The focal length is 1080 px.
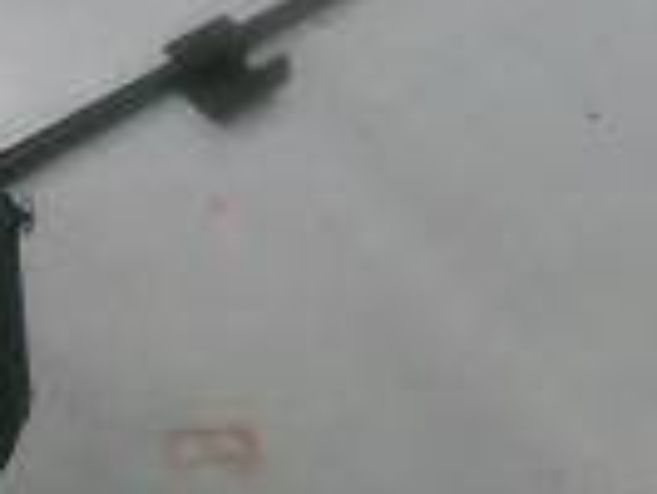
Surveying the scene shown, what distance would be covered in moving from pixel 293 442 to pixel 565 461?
46 millimetres

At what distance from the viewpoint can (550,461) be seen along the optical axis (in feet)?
0.584

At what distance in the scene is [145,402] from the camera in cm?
16.2

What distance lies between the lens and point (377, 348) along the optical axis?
0.181 meters

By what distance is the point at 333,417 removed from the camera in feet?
0.559

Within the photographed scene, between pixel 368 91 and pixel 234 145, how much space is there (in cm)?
3.5

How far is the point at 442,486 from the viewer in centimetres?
16.9

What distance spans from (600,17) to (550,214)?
0.068m

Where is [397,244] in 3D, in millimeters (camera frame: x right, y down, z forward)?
(12, 0, 196)

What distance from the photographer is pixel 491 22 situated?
242 millimetres

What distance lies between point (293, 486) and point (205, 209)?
5.2 centimetres

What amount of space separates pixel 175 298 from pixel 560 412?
0.068 m

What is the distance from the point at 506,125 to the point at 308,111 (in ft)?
0.141

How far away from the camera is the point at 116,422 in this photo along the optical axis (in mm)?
159

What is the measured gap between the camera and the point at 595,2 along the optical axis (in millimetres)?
259

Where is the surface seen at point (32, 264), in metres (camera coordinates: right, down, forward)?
(-0.048, 0.003, 0.170)

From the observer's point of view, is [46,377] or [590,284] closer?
[46,377]

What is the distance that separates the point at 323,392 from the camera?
0.173m

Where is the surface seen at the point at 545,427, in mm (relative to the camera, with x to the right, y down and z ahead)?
(36, 30, 182)
